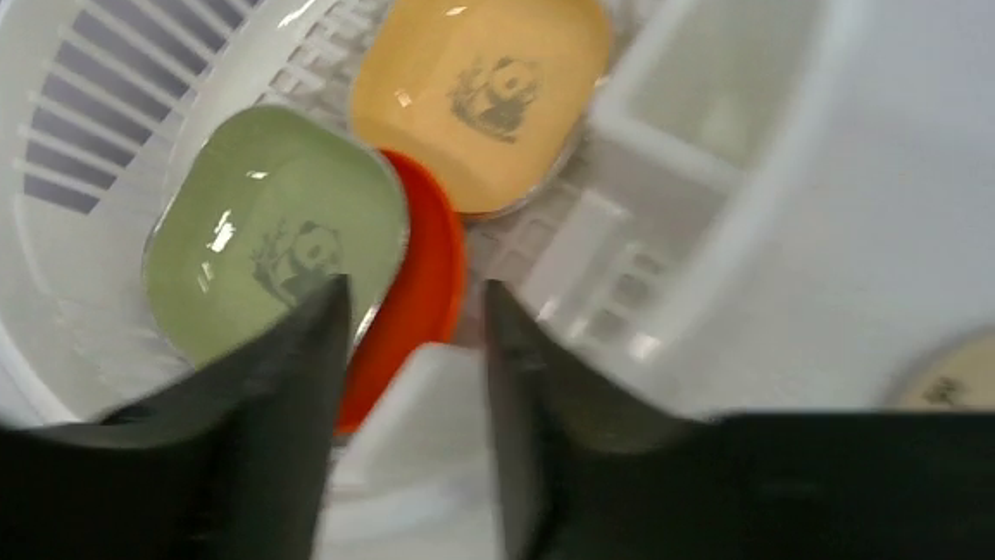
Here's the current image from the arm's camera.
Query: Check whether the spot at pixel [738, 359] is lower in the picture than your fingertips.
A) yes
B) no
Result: A
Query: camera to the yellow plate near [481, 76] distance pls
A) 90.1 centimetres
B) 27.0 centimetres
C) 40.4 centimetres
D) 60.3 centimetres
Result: C
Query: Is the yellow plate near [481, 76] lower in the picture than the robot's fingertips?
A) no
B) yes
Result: A
